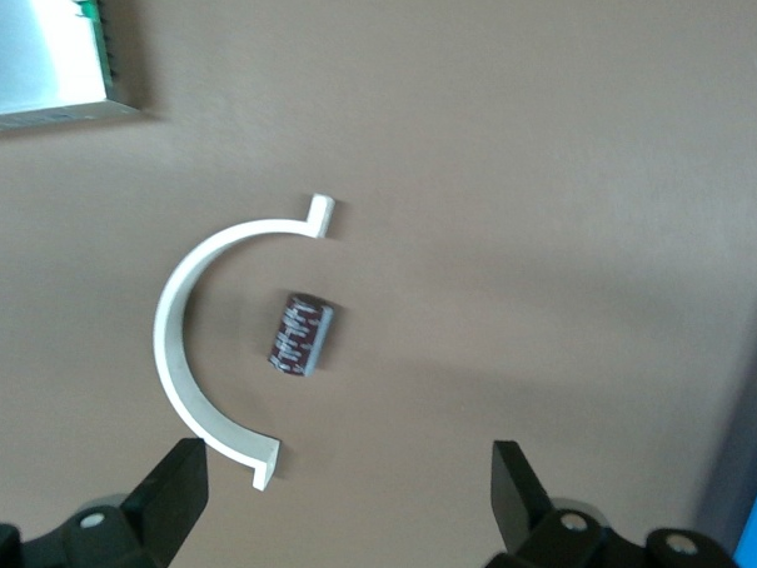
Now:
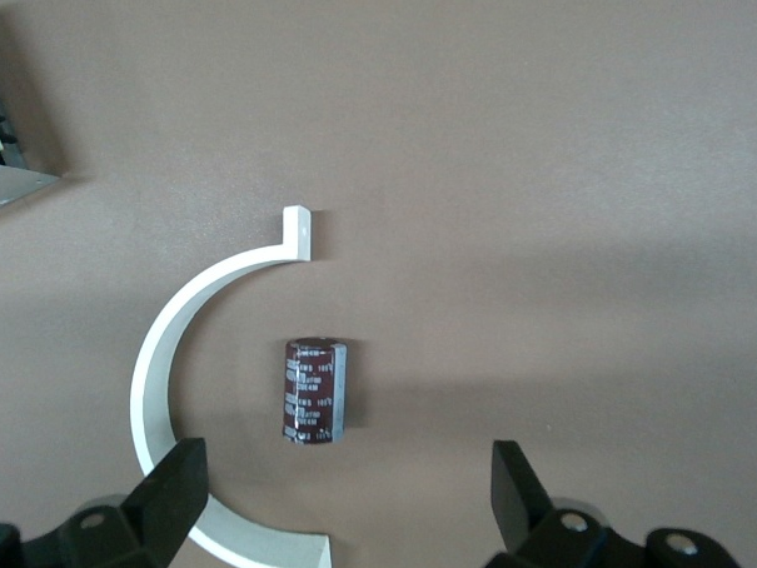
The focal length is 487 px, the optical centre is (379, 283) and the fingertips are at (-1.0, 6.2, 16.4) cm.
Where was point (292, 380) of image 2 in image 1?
[286, 324]
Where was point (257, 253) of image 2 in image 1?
[285, 223]
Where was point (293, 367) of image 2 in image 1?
[289, 314]
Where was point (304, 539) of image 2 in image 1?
[261, 439]
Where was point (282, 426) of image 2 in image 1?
[268, 353]
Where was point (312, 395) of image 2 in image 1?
[299, 339]
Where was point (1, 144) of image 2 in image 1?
[111, 80]
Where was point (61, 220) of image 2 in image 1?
[133, 145]
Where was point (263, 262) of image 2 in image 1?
[288, 231]
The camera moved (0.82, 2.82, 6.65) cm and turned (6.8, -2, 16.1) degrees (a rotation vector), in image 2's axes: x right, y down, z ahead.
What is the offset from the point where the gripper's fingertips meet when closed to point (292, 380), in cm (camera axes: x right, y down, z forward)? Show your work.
In image 1: (286, 324)
Lens distortion: small
With the camera's turn undone = (286, 324) rotated by (-6.8, 2, -16.1) degrees = (325, 404)
Shift in x = 325 - 292 = 33 px
Pixels from centre = 325 - 379 = -54 px
Depth = (focal length * move right - pixels from centre * move ahead) / shift = (487 * 0.82 - (-54) * 6.65) / 33 = (399.34 - (-359.1)) / 33 = 758.44 / 33 = 23.0 cm
Right of the camera = (x - centre x) * depth / focal length = (292 - 379) * 23.0 / 487 = -4.1 cm
Down from the camera = (y - centre y) * depth / focal length = (380 - 283) * 23.0 / 487 = 4.6 cm
Offset = (right, down, depth) - fingertips = (-4.1, 4.6, 23.0) - (-1.0, 6.2, 16.4) = (-3.1, -1.6, 6.6) cm
If I closed now, would that point be between the fingertips? no
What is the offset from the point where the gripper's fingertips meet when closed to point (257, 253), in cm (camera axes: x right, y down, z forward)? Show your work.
In image 1: (285, 223)
Lens distortion: small
With the camera's turn undone = (285, 223) rotated by (-6.8, 2, -16.1) degrees = (298, 306)
Shift in y = 306 - 253 = 53 px
Pixels from centre = 306 - 283 = 23 px
Depth = (focal length * move down - pixels from centre * move ahead) / shift = (487 * 2.82 - 23 * 6.65) / 53 = (1373.34 - 152.95) / 53 = 1220.39 / 53 = 23.0 cm
Right of the camera = (x - centre x) * depth / focal length = (257 - 379) * 23.0 / 487 = -5.8 cm
Down from the camera = (y - centre y) * depth / focal length = (253 - 283) * 23.0 / 487 = -1.4 cm
Offset = (right, down, depth) - fingertips = (-5.8, -1.4, 23.0) - (-1.0, 6.2, 16.4) = (-4.8, -7.6, 6.6) cm
If I closed now, would that point be between the fingertips? no
